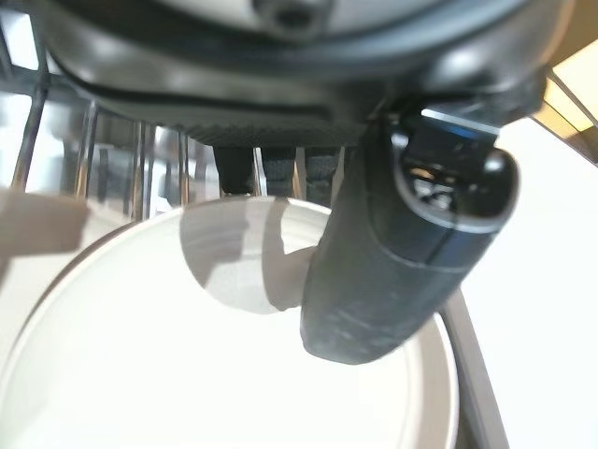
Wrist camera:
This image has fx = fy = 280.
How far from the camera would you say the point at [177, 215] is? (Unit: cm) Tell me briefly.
11.9 cm from the camera.
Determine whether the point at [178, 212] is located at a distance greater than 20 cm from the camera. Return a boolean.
False
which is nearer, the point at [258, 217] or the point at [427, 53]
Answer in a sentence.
The point at [427, 53] is in front.
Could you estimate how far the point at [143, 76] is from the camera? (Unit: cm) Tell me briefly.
Approximately 4.8 cm.
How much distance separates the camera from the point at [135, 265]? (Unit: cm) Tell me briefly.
About 11.9 cm.
